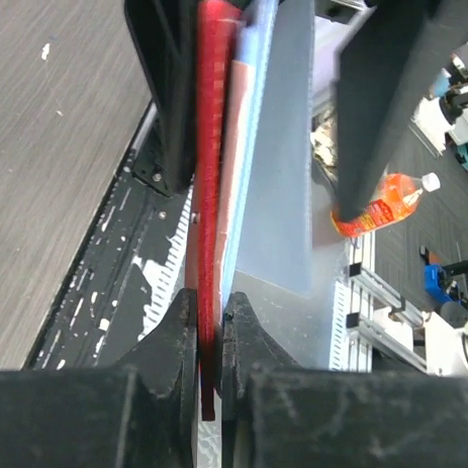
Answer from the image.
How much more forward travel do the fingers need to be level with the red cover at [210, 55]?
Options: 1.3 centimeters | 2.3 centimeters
2.3 centimeters
